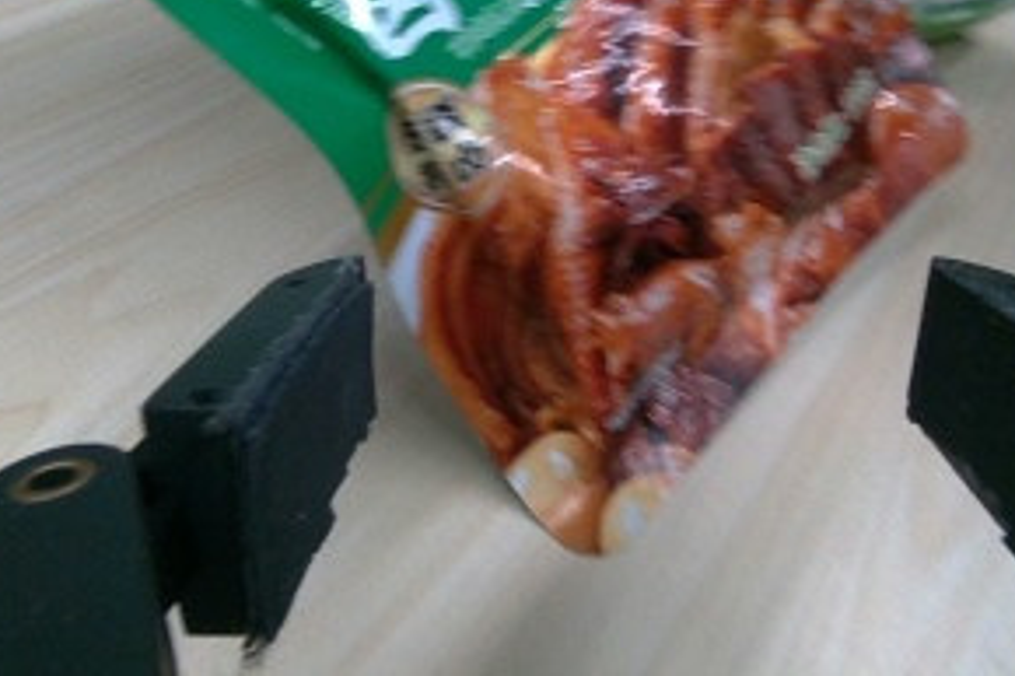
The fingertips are 2.7 inches off the table.
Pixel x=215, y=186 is 0.0 inches above the table.
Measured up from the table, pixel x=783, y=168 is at 1.7 inches.
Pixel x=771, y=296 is 0.9 inches above the table.
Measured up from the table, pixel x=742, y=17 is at 2.7 inches.
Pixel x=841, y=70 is 2.2 inches above the table.
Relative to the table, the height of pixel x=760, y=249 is 1.3 inches.
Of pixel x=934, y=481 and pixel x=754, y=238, pixel x=754, y=238 is higher.
